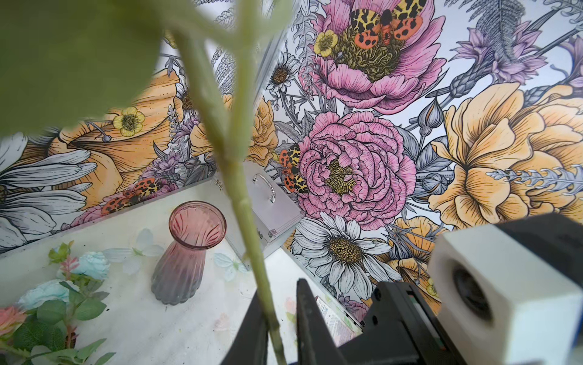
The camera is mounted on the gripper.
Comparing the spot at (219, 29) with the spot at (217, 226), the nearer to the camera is the spot at (219, 29).
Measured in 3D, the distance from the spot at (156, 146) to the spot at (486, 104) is 29.8 inches.
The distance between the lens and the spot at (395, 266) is 23.7 inches.
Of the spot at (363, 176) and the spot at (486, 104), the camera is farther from the spot at (363, 176).
